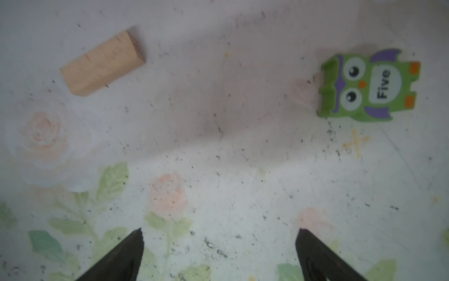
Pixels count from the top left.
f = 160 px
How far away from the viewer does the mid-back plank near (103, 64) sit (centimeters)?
14.5 centimeters from the camera.
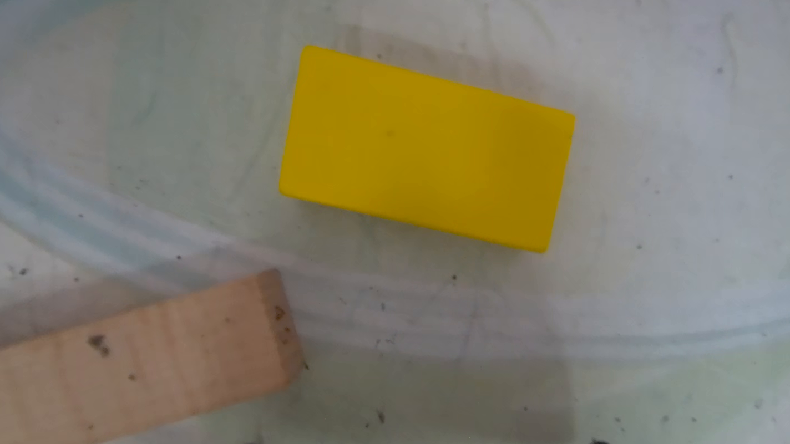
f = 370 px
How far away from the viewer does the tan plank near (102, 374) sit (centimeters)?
8.2 centimeters from the camera.
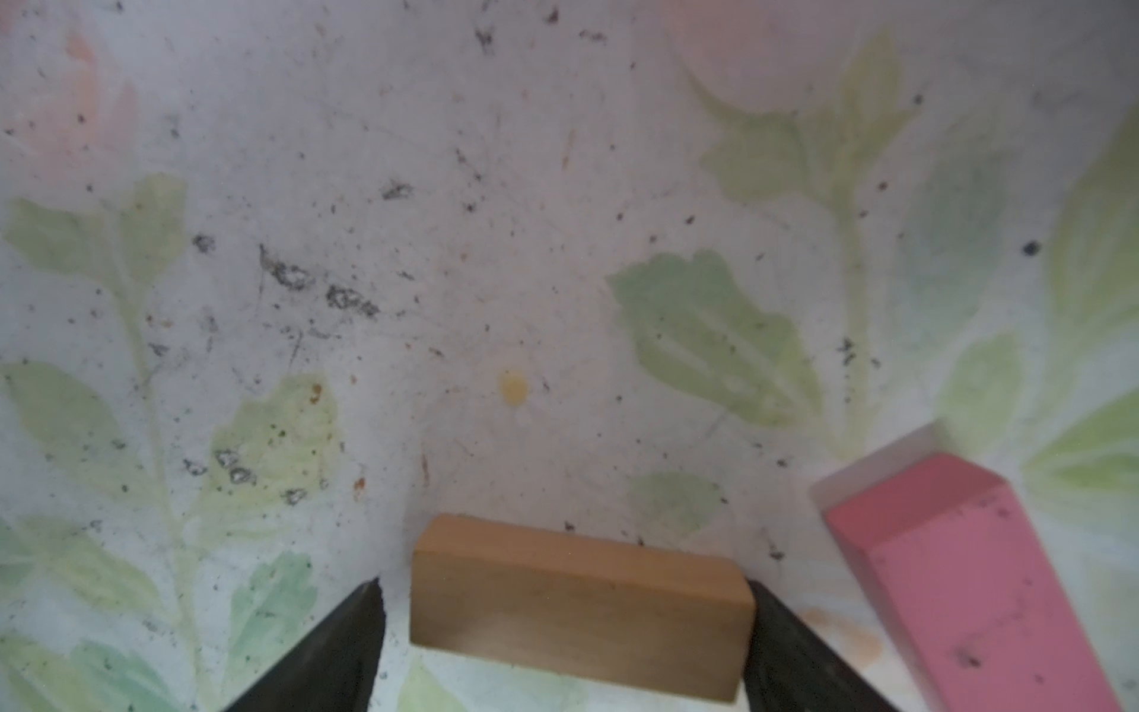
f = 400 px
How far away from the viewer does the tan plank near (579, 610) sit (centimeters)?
8.7 centimeters from the camera.
